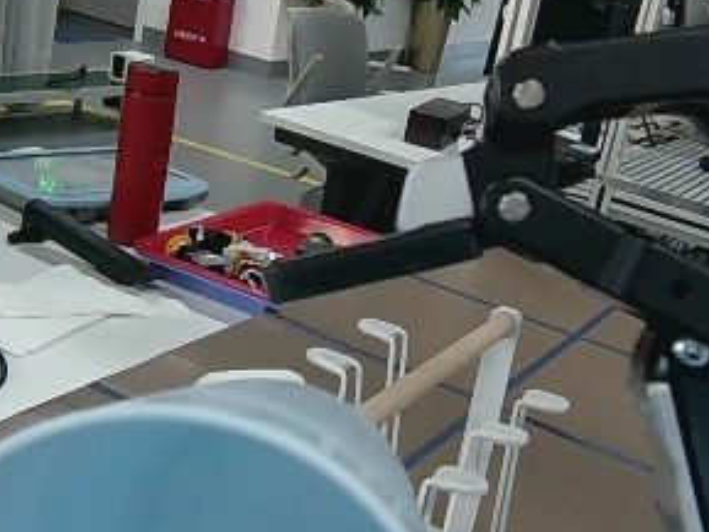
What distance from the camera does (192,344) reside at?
98.2cm

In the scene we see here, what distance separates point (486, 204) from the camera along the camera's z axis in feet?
0.62

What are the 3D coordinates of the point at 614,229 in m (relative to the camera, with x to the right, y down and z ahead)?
(0.043, -0.006, 0.186)

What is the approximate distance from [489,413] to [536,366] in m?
0.39

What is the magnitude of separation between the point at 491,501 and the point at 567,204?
2.164 feet

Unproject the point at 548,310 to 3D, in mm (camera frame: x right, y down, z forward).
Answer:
(214, 49, 1257)

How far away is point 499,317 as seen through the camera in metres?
0.69

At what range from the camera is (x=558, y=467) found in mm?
904

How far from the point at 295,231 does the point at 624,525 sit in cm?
75.7

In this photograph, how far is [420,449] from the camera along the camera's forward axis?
34.66 inches

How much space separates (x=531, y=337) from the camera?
1165 millimetres

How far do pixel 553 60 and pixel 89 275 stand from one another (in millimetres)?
1148

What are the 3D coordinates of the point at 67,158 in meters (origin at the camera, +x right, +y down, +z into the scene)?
(-0.400, -0.151, 1.589)

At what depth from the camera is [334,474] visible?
0.498ft

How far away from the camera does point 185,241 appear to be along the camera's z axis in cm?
136.1

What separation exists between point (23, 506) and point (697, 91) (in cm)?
12.9

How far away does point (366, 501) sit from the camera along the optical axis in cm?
14.9
